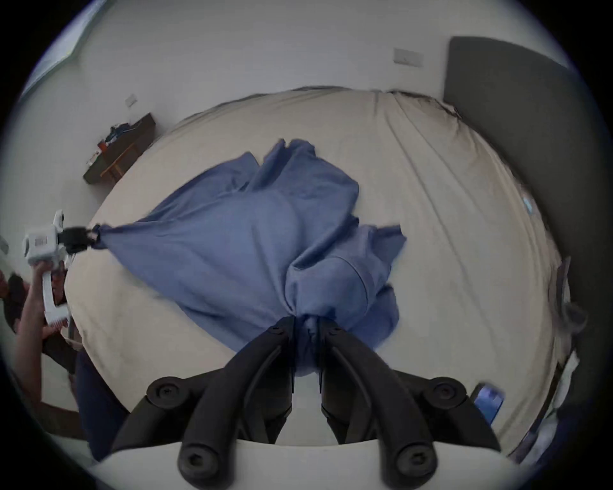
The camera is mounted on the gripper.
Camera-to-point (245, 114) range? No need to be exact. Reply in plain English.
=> The depth is 68 cm.
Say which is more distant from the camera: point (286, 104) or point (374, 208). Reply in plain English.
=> point (286, 104)
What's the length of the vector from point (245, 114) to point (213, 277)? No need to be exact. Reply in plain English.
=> Close to 81 cm.
